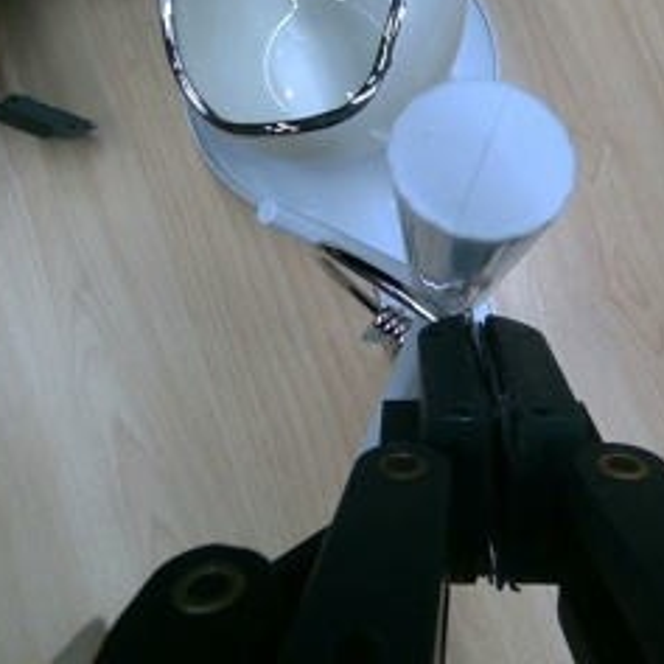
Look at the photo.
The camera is 31.8 cm above the table.
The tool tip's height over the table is 20.6 cm.
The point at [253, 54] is 2.3 cm above the table.
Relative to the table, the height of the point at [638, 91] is 0.0 cm.
